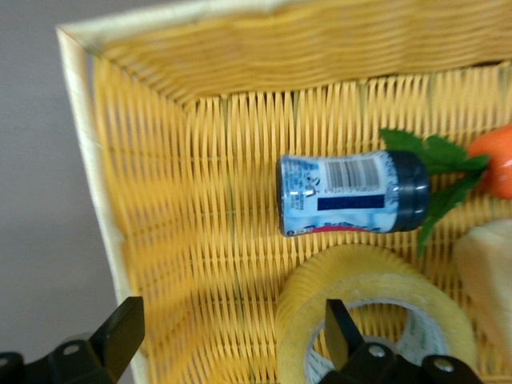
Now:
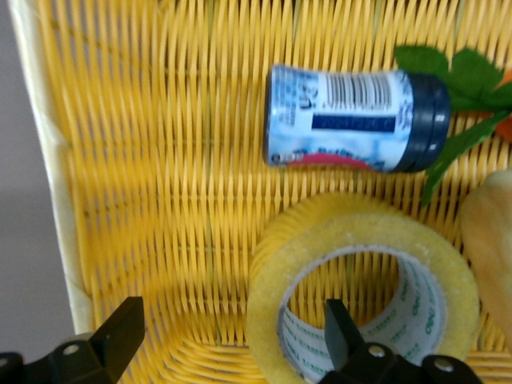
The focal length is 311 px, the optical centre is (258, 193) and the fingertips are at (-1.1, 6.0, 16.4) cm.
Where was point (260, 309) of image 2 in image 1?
[289, 357]
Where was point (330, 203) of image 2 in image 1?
[338, 259]
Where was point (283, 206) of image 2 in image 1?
[299, 260]
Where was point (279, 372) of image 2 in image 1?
out of view
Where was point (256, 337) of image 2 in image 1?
[287, 380]
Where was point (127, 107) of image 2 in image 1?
[164, 195]
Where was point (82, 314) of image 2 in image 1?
[141, 372]
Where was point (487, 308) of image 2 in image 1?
[488, 337]
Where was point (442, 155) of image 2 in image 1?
[429, 211]
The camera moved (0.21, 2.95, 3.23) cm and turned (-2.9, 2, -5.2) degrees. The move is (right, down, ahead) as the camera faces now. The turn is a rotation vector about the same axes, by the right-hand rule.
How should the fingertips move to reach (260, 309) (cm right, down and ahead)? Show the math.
In image 1: (289, 357)
Lens distortion: small
Corrected for the turn = (289, 357) rotated by (2.9, -2, 5.2) degrees = (264, 339)
Shift in y = 339 - 309 = 30 px
Pixels from centre = 339 - 193 = 146 px
Depth = (focal length * move down - pixels from centre * move ahead) / shift = (311 * 2.95 - 146 * 3.23) / 30 = (917.45 - 471.58) / 30 = 445.87 / 30 = 14.9 cm
Right of the camera = (x - centre x) * depth / focal length = (260 - 258) * 14.9 / 311 = 0.1 cm
Down from the camera = (y - centre y) * depth / focal length = (309 - 193) * 14.9 / 311 = 5.6 cm
From the fingertips = (right, down, depth) - fingertips = (0.1, 5.6, 14.9) - (-1.1, 6.0, 16.4) = (1.2, -0.4, -1.5) cm
Between the fingers? yes
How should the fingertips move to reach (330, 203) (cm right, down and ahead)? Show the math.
In image 1: (338, 259)
Lens distortion: small
Corrected for the turn = (338, 259) rotated by (2.9, -2, 5.2) degrees = (320, 249)
Shift in y = 249 - 203 = 46 px
Pixels from centre = 249 - 193 = 56 px
Depth = (focal length * move down - pixels from centre * move ahead) / shift = (311 * 2.95 - 56 * 3.23) / 46 = (917.45 - 180.88) / 46 = 736.57 / 46 = 16.0 cm
Right of the camera = (x - centre x) * depth / focal length = (330 - 258) * 16.0 / 311 = 3.7 cm
Down from the camera = (y - centre y) * depth / focal length = (203 - 193) * 16.0 / 311 = 0.5 cm
From the fingertips = (right, down, depth) - fingertips = (3.7, 0.5, 16.0) - (-1.1, 6.0, 16.4) = (4.8, -5.5, -0.4) cm
Between the fingers? no
